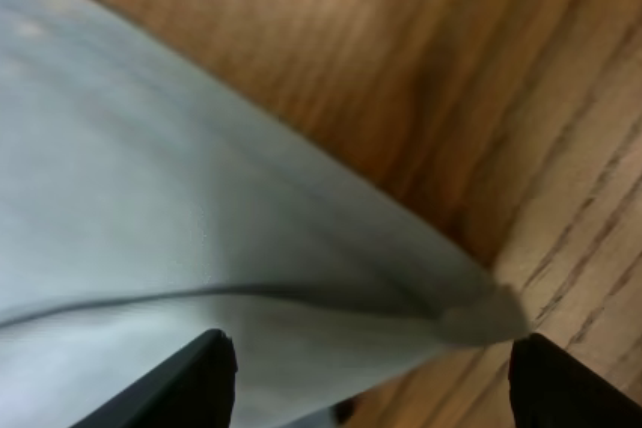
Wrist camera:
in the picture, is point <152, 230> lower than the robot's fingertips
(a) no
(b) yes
(a) no

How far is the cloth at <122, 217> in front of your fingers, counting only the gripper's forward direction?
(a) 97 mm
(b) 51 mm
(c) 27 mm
(c) 27 mm

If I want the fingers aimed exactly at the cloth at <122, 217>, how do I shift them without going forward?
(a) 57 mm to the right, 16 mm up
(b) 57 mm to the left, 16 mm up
(b) 57 mm to the left, 16 mm up

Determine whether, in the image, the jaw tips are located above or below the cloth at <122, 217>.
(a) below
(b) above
(a) below

